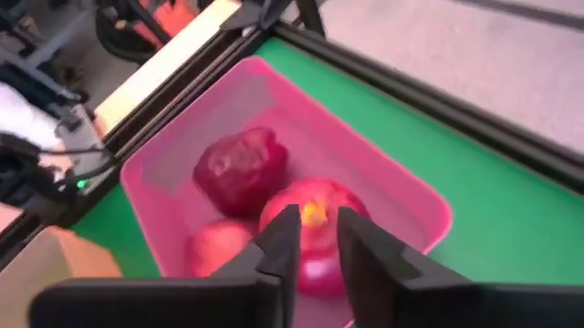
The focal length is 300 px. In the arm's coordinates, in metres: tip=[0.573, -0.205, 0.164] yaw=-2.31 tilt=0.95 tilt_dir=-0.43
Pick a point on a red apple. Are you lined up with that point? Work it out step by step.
Red apple: pixel (220, 240)
Where the gripper would land if lowered vertically: (383, 281)
Error right in the image ≈ -0.108 m
Error up in the image ≈ 0.025 m
Image right, in the arm's axes = (cos(yaw), sin(yaw)) = (cos(-2.31), sin(-2.31)) = (-0.674, -0.739)
Image up, in the arm's axes = (-sin(yaw), cos(yaw)) = (0.739, -0.674)
Move = error right * image right + error up * image up = -0.108 * (-0.674, -0.739) + 0.025 * (0.739, -0.674) = (0.091, 0.063) m
New position = tip + move = (0.573, -0.205) + (0.091, 0.063) = (0.664, -0.142) m
Distance to move = sqrt(0.091^2 + 0.063^2) = 0.111 m
Lined up (within 0.02 m)? 0.111 >= 0.02, so no
